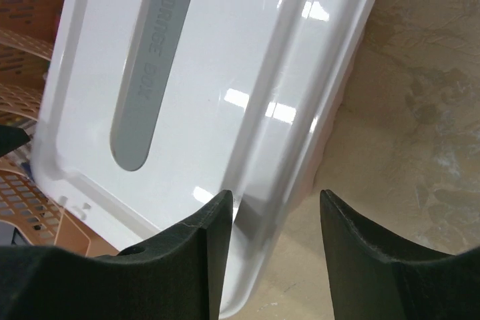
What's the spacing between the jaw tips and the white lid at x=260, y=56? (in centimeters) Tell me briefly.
From the end effector fingertips to the white lid at x=260, y=56 it is 6.8 cm.

